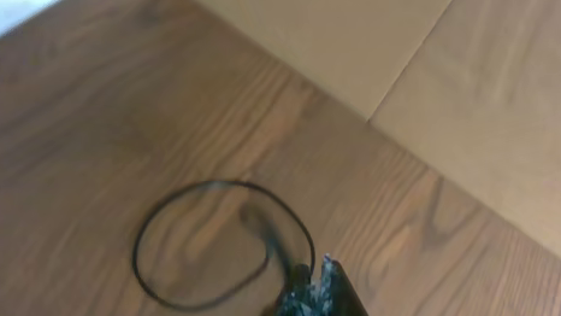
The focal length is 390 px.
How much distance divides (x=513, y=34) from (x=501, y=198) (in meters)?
0.228

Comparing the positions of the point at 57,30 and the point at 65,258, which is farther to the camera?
the point at 57,30

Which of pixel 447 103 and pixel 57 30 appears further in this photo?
pixel 57 30

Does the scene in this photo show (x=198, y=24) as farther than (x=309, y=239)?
Yes

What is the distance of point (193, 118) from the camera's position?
486mm

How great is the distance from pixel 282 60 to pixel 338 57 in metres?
0.096

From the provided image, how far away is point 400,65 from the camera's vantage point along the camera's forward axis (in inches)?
16.79

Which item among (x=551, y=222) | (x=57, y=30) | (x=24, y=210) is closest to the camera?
(x=24, y=210)

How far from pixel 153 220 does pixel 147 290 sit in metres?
0.072

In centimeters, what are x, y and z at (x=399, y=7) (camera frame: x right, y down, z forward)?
(11.7, -14.7, 37.8)

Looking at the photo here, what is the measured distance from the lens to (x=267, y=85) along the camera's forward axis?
526mm

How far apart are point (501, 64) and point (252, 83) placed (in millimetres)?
298

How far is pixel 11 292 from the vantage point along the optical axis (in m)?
0.376

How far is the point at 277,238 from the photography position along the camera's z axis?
43.7cm

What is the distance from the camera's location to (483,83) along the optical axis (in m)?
0.378

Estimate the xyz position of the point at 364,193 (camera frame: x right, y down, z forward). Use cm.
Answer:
(10.4, 4.4, 47.8)

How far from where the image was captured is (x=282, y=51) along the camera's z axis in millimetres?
526

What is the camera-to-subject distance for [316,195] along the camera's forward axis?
1.530 feet

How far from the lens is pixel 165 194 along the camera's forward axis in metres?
0.440

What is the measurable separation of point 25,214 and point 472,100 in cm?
47.4

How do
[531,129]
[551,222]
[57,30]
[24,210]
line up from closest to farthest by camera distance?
[531,129], [24,210], [551,222], [57,30]

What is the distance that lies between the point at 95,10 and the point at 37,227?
11.58 inches

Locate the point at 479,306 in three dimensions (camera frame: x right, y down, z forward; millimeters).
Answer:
(234, 174, 437)
